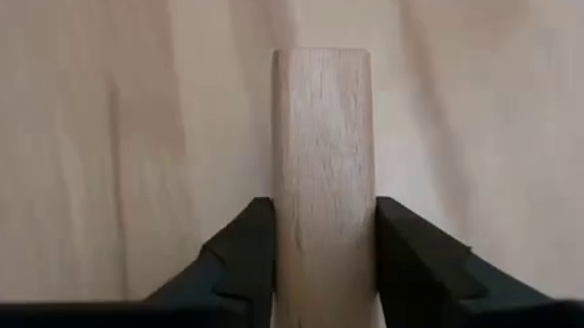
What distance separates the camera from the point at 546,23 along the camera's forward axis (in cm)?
15.7

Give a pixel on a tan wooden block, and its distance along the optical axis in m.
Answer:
[322, 205], 0.096 m

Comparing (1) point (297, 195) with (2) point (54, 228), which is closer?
(1) point (297, 195)

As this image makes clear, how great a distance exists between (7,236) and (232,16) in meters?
0.11

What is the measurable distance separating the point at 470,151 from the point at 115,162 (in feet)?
0.40

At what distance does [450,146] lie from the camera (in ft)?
0.48

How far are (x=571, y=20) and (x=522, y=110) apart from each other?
0.04 meters

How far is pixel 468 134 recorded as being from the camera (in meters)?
0.15

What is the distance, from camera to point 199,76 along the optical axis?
14.9cm

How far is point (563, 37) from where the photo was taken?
15.6 cm

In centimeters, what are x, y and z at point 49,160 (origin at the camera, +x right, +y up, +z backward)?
(-8.2, 0.1, -14.2)

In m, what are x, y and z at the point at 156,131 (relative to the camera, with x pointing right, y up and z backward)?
(-0.046, 0.011, -0.145)

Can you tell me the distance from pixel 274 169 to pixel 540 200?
0.10 metres

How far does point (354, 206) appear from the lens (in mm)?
96

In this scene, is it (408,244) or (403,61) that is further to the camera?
(403,61)

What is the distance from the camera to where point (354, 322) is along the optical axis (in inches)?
3.63

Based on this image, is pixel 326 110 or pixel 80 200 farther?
pixel 80 200

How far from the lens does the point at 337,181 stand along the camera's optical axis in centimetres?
9.7
